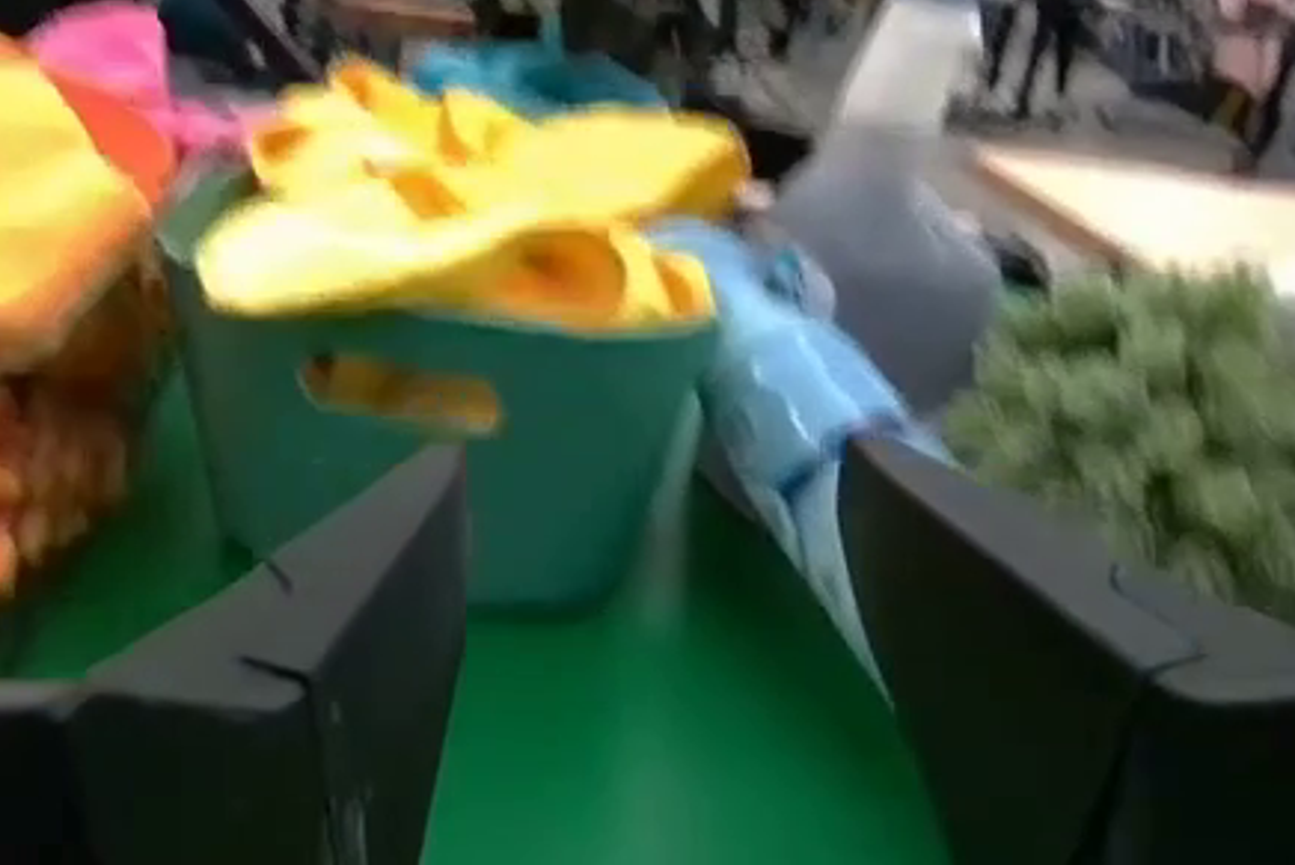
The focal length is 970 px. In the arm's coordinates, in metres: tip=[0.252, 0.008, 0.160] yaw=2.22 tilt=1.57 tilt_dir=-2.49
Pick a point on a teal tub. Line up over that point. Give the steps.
Teal tub: at (506, 468)
Going straight down, the gripper lands: below the image
Gap right in the image ≈ -0.014 m
Gap up in the image ≈ 0.172 m
Image right, in the arm's axes = (cos(yaw), sin(yaw)) = (cos(2.22), sin(2.22)) = (-0.605, 0.797)
Image up, in the arm's axes = (-sin(yaw), cos(yaw)) = (-0.797, -0.605)
Move = gap right × image right + gap up × image up = -0.014 × (-0.605, 0.797) + 0.172 × (-0.797, -0.605) = (-0.129, -0.115) m
New position = tip + move = (0.252, 0.008) + (-0.129, -0.115) = (0.123, -0.107) m
Length of the move = √((-0.129)² + (-0.115)²) = 0.173 m
Lined up before the move (within 0.02 m)? 0.173 ≥ 0.02, so no
